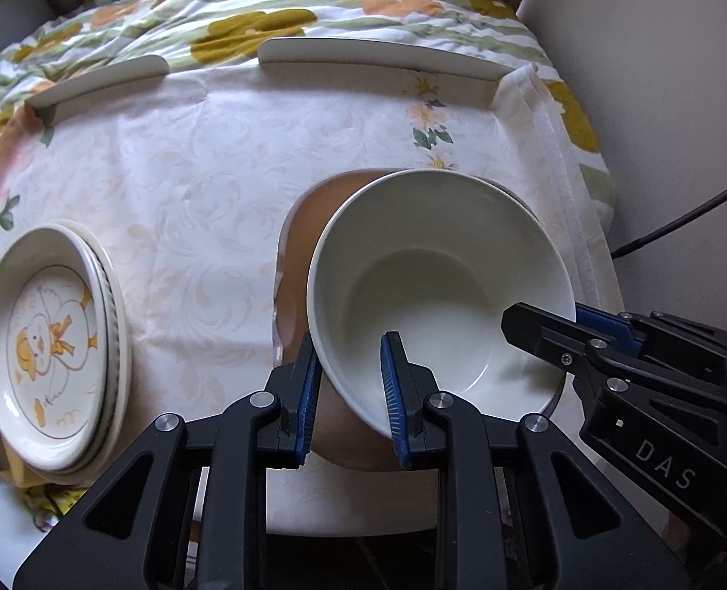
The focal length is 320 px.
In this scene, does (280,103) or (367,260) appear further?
(280,103)

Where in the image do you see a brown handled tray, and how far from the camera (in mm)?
(301, 255), 155 mm

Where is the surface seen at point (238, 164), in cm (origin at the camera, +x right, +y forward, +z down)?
(-10.8, 24.2, -11.2)

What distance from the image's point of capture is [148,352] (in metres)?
0.202

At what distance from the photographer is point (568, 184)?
222mm

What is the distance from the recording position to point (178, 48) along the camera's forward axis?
0.508 m

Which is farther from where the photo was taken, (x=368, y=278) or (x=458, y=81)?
(x=458, y=81)

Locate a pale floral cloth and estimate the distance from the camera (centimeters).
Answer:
[198, 178], 23.7 centimeters

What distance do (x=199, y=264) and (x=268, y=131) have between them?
133 mm

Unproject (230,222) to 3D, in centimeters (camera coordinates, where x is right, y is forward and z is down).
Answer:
(-10.8, 23.4, -5.7)

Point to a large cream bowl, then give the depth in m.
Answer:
[435, 275], 0.159 m

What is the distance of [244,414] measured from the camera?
2.86 inches

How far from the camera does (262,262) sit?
0.762 ft

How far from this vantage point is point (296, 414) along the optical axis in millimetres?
78

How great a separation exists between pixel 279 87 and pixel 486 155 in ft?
0.713

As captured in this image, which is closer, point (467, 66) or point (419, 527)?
point (419, 527)

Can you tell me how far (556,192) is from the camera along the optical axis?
0.757ft

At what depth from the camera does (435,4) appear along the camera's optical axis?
647mm

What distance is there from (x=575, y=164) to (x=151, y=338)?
0.385 meters

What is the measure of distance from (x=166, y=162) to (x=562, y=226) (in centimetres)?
36.3
